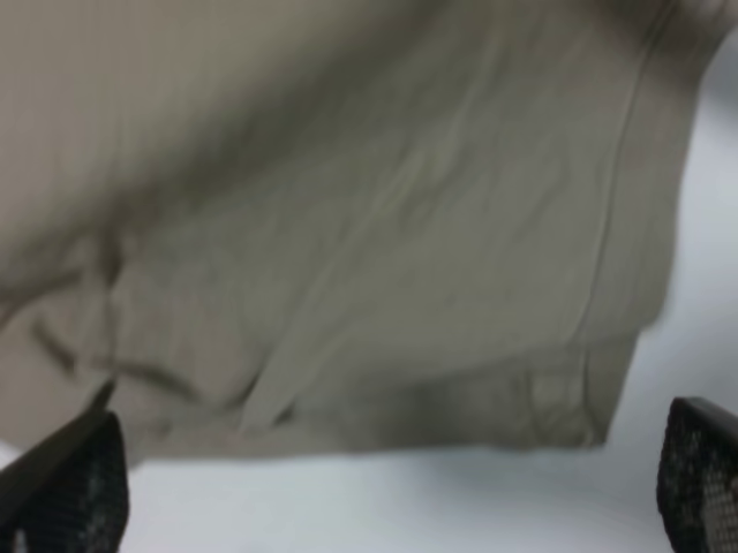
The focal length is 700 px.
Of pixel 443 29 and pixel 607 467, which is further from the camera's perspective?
pixel 607 467

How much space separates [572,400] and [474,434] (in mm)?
40

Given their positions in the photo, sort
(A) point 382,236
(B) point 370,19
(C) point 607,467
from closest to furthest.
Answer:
(B) point 370,19 < (A) point 382,236 < (C) point 607,467

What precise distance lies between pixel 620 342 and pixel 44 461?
22.3 cm

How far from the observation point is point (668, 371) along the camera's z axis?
0.273 m

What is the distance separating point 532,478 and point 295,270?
0.129m

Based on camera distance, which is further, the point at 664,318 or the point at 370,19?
the point at 664,318

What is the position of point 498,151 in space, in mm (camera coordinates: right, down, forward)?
(44, -44, 244)

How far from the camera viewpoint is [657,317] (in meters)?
0.266

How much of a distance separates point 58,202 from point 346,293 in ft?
0.322

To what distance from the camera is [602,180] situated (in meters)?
0.249

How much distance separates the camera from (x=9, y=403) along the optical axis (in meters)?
0.244

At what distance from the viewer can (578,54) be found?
237mm

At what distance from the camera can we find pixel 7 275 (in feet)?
0.733

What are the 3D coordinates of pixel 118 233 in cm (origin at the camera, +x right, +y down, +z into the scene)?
(-8.4, -1.4, 23.3)

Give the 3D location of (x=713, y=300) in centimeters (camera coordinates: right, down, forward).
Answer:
(12.8, 0.9, 26.6)

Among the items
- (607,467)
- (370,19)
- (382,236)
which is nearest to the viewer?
(370,19)

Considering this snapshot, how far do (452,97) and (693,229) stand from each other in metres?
0.101

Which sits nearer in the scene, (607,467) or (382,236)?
(382,236)

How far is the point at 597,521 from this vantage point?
0.292m

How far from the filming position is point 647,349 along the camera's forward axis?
10.63 inches

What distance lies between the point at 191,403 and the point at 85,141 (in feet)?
0.342

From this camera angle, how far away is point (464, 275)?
257 millimetres
